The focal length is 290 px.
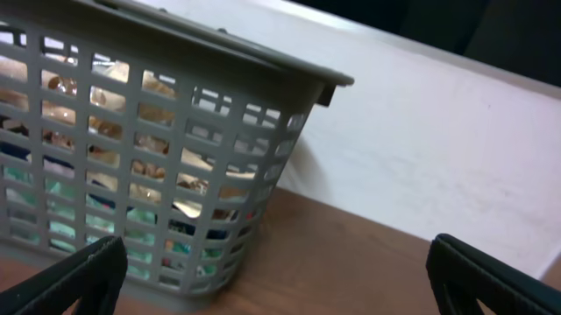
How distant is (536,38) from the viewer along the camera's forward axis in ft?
1.636

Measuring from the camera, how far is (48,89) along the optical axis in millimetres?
200

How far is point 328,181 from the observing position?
0.641 meters

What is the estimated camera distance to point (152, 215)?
0.803 feet

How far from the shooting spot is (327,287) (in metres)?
0.404

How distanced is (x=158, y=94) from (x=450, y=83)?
1.780 ft

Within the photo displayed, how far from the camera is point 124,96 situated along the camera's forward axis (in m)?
0.201

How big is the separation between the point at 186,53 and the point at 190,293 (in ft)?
0.743

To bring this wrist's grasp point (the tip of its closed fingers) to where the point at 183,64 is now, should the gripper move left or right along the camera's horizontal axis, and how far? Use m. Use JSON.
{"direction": "left", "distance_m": 0.061}

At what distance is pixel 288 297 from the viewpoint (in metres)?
0.364

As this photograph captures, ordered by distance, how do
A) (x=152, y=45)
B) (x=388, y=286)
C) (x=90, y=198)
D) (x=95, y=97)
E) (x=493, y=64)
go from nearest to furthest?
(x=152, y=45)
(x=95, y=97)
(x=90, y=198)
(x=388, y=286)
(x=493, y=64)

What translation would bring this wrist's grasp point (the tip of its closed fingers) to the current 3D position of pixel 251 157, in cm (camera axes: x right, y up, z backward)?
(-2.0, 3.4, -11.7)

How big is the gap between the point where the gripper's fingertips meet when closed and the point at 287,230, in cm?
42.3

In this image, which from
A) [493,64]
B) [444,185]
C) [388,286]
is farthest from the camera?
[444,185]

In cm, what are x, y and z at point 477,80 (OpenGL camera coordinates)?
(37.4, 14.1, -52.8)

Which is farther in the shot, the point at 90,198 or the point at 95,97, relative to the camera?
the point at 90,198

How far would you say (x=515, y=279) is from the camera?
2.42 inches

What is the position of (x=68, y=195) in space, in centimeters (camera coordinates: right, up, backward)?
(-17.8, -3.4, -24.0)

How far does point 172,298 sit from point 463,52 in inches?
24.12

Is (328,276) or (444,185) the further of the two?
(444,185)

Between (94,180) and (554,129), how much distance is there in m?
0.738

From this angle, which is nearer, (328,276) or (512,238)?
(328,276)

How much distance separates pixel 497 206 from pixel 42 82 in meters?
0.756

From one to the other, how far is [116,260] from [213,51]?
0.131 metres

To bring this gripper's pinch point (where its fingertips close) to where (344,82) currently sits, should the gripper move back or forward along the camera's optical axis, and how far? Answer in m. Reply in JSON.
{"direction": "forward", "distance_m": 0.093}

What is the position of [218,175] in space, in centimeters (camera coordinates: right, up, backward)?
(-4.5, -1.5, -21.5)

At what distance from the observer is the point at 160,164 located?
0.215 metres
